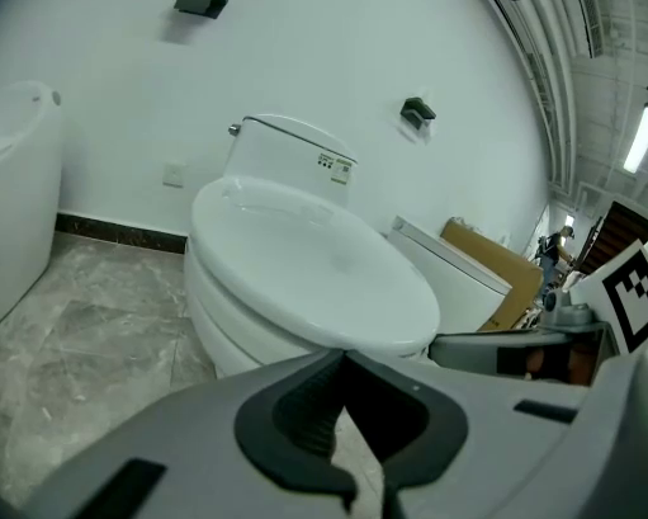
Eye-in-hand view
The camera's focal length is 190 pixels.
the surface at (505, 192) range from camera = 62 in
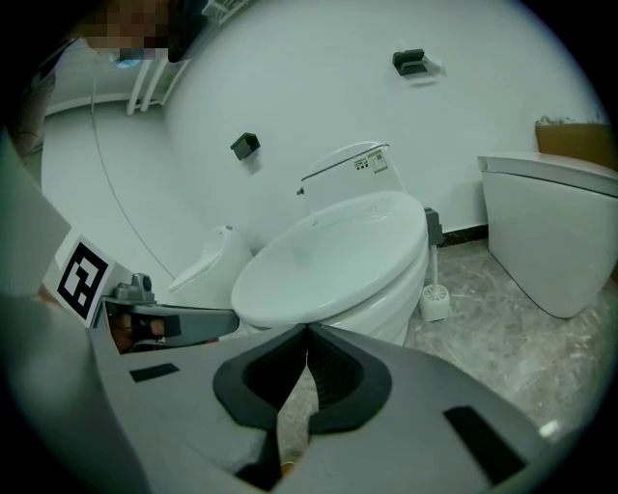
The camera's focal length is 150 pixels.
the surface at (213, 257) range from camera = 34 in
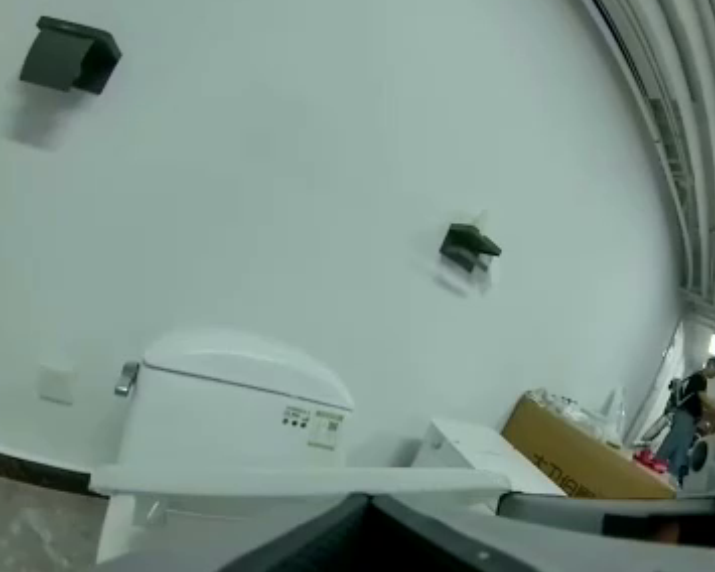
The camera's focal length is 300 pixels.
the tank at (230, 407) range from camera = 17 in
